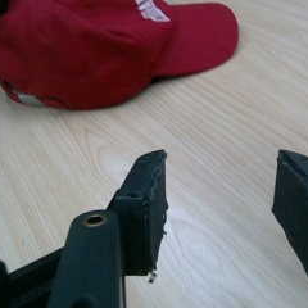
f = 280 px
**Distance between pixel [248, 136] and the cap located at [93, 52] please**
15.8cm

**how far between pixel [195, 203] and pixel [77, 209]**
8.6cm

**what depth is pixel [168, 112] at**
26.8cm

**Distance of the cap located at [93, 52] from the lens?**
26.1cm

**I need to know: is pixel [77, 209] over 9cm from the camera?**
Yes

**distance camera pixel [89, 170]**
23.6cm

